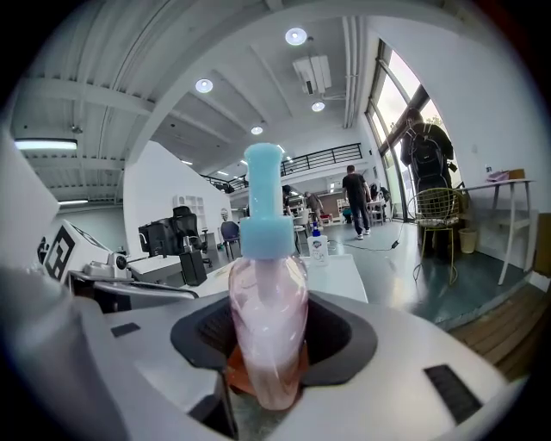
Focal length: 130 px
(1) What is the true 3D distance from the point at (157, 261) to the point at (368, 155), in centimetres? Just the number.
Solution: 670.4
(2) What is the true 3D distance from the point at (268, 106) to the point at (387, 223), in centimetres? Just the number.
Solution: 677.4
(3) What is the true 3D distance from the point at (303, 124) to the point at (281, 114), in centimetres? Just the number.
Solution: 121.7
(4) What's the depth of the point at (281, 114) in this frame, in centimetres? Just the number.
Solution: 533.0
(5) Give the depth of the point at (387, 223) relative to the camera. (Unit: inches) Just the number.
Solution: 130.3
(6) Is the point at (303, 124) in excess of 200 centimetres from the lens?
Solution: Yes.
